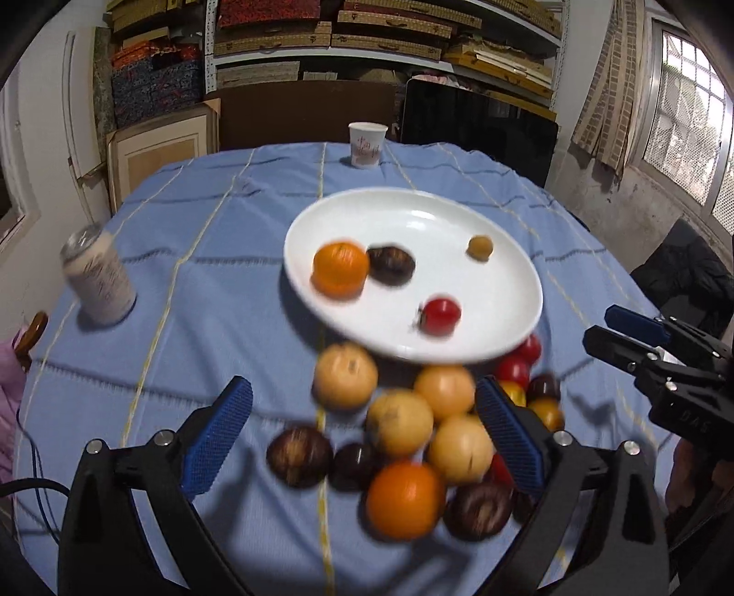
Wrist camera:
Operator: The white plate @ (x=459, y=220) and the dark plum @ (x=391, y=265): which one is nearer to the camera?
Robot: The dark plum.
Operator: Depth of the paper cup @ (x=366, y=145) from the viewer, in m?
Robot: About 0.46 m.
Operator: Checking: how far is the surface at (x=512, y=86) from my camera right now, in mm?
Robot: About 1053 mm.
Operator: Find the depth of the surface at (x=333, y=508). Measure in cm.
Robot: About 13 cm.
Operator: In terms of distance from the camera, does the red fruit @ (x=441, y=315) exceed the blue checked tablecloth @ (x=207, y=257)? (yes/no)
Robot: No.
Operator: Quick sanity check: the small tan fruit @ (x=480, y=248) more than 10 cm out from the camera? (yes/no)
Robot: Yes.
